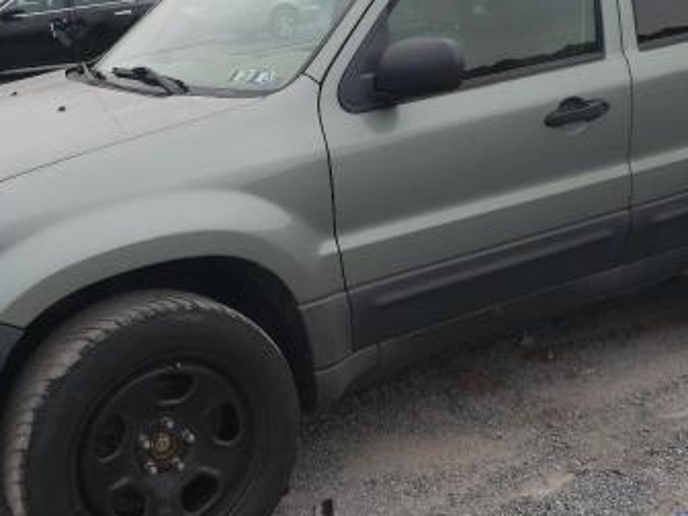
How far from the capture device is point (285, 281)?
3.08 metres

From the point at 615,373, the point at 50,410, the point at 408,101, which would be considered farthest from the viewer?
the point at 615,373

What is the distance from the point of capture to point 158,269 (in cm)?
300

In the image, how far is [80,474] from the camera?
2.83m

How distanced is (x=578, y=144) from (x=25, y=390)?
75.7 inches

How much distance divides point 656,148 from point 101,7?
1254 cm

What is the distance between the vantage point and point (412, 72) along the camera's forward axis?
3.09 meters

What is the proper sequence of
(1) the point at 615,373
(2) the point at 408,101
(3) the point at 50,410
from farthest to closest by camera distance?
(1) the point at 615,373 > (2) the point at 408,101 > (3) the point at 50,410

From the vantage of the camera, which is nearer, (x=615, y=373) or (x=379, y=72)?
(x=379, y=72)

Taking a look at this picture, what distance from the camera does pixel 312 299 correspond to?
10.3ft

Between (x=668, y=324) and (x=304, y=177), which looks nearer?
(x=304, y=177)

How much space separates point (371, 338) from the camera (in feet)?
10.8

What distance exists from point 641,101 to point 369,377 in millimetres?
1341

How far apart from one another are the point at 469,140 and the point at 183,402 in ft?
3.86

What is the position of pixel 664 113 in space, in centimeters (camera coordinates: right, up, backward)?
(111, 50, -378)

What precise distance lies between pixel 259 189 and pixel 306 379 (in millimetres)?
629

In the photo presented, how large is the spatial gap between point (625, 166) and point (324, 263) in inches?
48.2

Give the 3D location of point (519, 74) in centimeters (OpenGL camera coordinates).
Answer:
(56, 59, -349)

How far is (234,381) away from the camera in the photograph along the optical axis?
3001 mm

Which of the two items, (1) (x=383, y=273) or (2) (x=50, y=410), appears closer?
(2) (x=50, y=410)

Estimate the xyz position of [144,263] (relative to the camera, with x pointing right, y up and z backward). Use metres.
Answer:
(-0.52, -0.01, -2.84)

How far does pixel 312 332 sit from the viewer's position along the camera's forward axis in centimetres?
317

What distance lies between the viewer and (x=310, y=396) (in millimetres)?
3304
